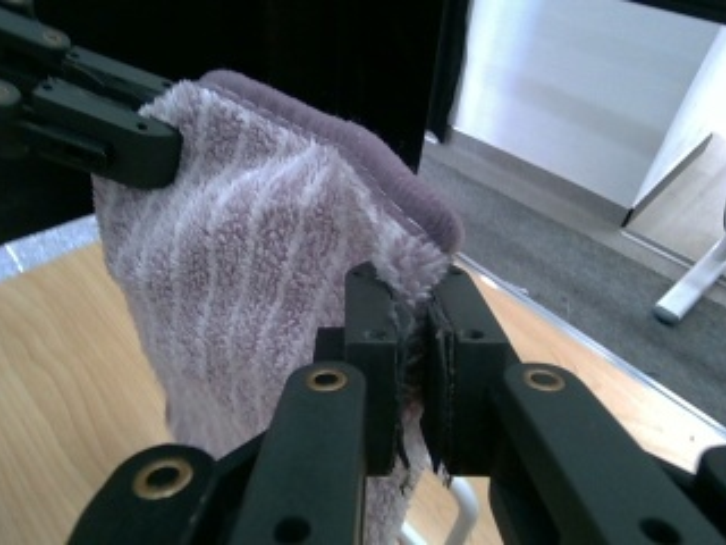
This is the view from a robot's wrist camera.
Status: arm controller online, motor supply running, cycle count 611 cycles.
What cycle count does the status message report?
The status message reports a cycle count of 611 cycles.

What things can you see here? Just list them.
Cloth, black grippers, wooden table, grey floor, white panel

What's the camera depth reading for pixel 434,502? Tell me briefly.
Somewhere near 35.7 cm.

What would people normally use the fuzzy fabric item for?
Drying or wiping things

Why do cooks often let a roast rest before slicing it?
Resting helps the meat hold on to its juices, so it stays moist when sliced.

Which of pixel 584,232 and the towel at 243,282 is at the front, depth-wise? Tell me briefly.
The towel at 243,282, it seems.

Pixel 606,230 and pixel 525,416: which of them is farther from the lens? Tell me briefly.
Farther: pixel 606,230

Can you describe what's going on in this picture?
Two black robotic grippers are holding up a fuzzy, striped purplish cloth above a light wooden table. One gripper reaches in from the upper left, while the other grips the cloth in the foreground. Behind the table there is a grey floor, a white panel and a dark area.

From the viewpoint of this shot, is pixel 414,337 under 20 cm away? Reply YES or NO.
YES

